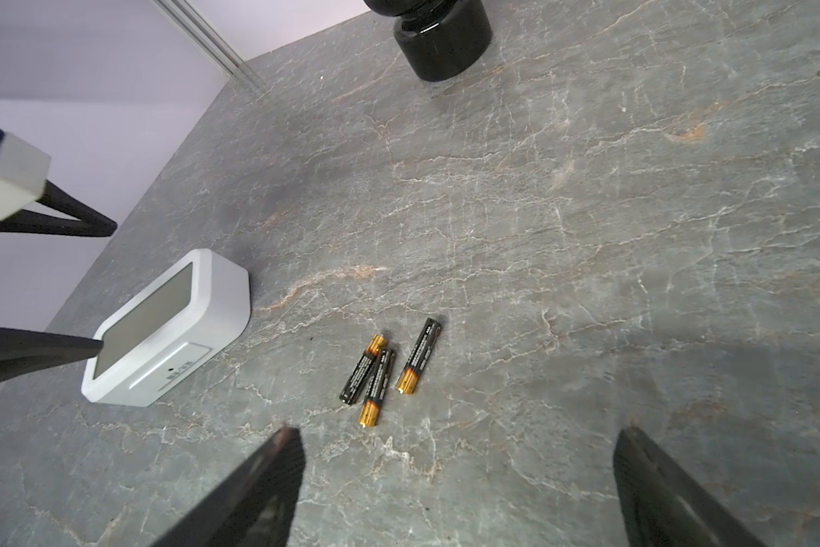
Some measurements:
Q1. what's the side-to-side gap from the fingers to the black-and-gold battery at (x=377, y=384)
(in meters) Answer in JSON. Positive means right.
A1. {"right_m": -0.049}

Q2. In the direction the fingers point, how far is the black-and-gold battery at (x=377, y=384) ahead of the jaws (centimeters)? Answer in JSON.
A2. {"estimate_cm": 10.4}

